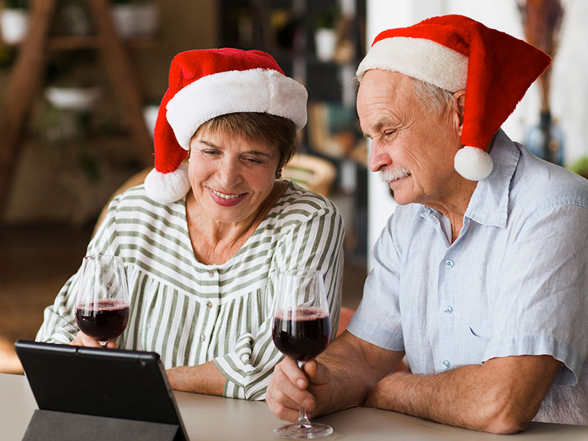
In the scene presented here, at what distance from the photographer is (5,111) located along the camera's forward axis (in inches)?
228

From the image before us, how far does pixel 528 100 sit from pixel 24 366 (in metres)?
3.25

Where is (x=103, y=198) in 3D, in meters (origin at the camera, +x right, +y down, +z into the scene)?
(-1.52, -0.18, 6.84)

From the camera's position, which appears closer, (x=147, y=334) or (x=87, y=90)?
(x=147, y=334)

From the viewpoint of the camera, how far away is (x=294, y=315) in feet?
4.17

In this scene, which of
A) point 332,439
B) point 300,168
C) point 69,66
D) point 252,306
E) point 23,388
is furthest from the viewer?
point 69,66

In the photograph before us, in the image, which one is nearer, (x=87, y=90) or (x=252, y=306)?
(x=252, y=306)

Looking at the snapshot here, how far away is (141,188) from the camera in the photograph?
6.62 feet

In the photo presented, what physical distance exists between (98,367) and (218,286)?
2.24 feet

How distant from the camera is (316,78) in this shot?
587cm

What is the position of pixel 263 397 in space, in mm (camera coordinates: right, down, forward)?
(-56, 325, 1582)

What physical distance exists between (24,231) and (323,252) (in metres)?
5.30

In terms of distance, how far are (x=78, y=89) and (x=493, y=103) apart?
16.5ft

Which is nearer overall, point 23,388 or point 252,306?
point 23,388

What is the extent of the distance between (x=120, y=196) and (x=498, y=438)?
1095mm

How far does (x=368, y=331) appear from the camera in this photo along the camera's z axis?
5.54 feet

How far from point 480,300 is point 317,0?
14.7 ft

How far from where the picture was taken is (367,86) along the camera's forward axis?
1.60 m

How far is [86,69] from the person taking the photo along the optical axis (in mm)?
6849

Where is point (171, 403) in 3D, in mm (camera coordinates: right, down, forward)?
(-167, 249, 1174)

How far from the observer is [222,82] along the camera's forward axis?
182cm

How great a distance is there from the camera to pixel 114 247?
1.93 metres

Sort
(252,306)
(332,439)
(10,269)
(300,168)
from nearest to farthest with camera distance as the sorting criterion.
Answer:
(332,439)
(252,306)
(300,168)
(10,269)
